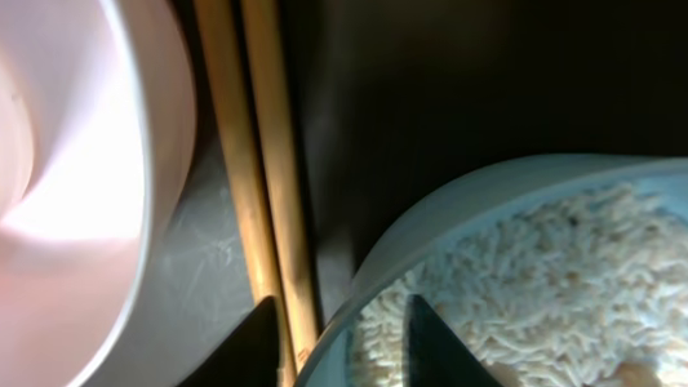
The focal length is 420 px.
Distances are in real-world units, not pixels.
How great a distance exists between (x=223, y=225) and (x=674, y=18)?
116 mm

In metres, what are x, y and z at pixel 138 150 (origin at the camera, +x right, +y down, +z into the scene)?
(-0.051, -0.011, 0.104)

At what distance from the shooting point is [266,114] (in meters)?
0.100

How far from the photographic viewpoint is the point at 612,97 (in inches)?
3.78

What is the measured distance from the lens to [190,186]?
109 millimetres

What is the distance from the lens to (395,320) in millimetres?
109

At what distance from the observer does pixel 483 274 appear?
107 millimetres

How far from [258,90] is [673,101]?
3.78 inches

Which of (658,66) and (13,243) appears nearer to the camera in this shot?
(658,66)

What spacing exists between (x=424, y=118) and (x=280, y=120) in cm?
3.4

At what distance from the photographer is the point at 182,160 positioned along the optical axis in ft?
0.326

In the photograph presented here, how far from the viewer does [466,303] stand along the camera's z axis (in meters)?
0.109

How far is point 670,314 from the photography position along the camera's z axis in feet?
0.369

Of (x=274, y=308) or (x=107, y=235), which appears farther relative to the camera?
(x=107, y=235)

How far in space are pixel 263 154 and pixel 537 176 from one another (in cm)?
6.4

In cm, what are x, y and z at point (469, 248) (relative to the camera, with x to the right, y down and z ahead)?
(3.1, 1.3, 10.4)

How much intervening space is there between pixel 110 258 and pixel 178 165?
3.9cm

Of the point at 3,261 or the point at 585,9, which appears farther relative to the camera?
the point at 3,261

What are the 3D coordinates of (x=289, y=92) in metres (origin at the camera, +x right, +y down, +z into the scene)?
(-0.013, -0.024, 0.099)

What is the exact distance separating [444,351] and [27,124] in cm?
11.0

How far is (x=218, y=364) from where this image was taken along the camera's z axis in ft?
0.225
